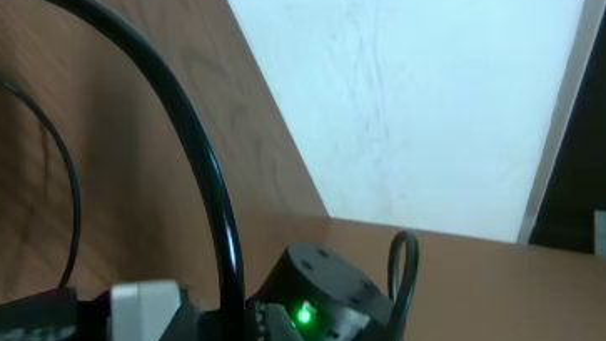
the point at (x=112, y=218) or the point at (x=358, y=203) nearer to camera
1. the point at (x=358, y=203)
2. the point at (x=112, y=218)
2
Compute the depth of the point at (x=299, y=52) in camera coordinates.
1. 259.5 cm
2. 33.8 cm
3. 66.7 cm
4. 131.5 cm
3
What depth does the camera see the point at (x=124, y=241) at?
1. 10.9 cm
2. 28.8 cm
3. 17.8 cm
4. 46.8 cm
4
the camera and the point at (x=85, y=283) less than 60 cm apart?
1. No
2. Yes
2
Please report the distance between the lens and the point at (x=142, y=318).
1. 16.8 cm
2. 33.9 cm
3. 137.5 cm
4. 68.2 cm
1
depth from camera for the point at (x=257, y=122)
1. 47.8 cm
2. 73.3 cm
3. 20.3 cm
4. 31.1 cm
2
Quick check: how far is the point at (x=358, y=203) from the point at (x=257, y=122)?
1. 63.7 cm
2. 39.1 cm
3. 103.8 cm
2
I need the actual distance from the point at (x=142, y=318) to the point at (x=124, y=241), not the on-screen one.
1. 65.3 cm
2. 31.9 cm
2
